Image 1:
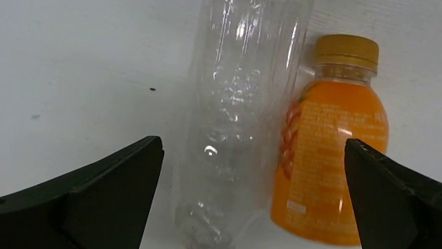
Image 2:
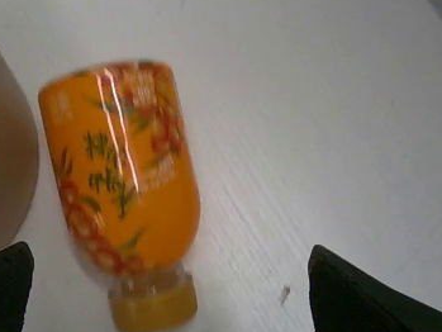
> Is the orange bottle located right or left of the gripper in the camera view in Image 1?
Right
